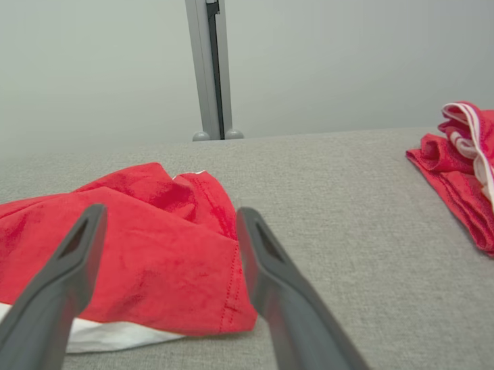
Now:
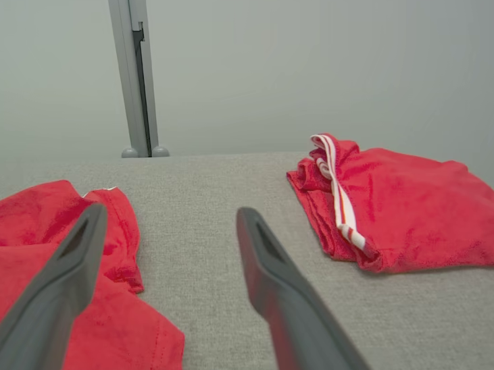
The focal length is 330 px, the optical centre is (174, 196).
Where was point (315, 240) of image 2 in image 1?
[463, 233]
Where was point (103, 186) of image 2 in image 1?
[187, 170]
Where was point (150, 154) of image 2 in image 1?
[223, 137]
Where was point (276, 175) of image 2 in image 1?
[392, 155]
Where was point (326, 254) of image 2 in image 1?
[481, 251]
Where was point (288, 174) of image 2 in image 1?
[409, 153]
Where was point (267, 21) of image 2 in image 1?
out of view
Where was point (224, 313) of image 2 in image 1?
[357, 322]
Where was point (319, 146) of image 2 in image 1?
[453, 117]
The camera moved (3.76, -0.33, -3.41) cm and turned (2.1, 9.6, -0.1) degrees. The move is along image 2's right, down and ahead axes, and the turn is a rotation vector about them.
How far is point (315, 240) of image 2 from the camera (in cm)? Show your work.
Match in image 1: (463, 233)
Lens distortion: too large to triangulate
Estimated depth ≈ 28.7 cm
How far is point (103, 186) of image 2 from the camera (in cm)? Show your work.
Match in image 1: (187, 170)
Lens distortion: small
Corrected for the turn = (187, 170) rotated by (-2.1, -9.6, 0.1) degrees = (132, 182)
Shift in x = 132 − 103 = 29 px
Pixels from centre = 132 − 174 = -42 px
Depth = (focal length × move right − pixels from centre × move ahead) / shift = (330 × 3.76 − (-42) × (-3.41)) / 29 = (1240.8 − 143.22) / 29 = 1097.58 / 29 = 37.8 cm
